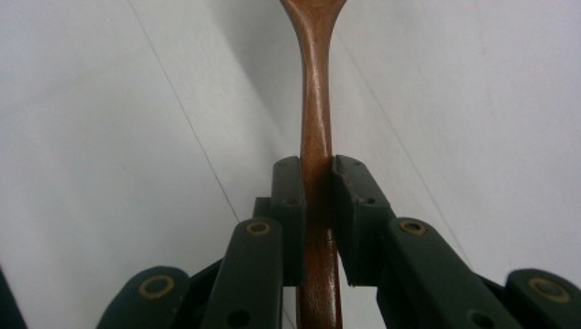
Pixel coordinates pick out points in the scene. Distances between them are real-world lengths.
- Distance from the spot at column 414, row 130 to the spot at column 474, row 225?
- 59 mm.
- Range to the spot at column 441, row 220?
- 155 mm.
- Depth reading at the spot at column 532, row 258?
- 157 mm.
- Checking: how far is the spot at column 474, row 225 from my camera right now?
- 156 mm.
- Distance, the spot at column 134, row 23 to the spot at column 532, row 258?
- 245 mm.
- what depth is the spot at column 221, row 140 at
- 152 mm.
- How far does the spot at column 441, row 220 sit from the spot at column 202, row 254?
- 124 mm.
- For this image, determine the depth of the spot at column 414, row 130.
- 160 mm.
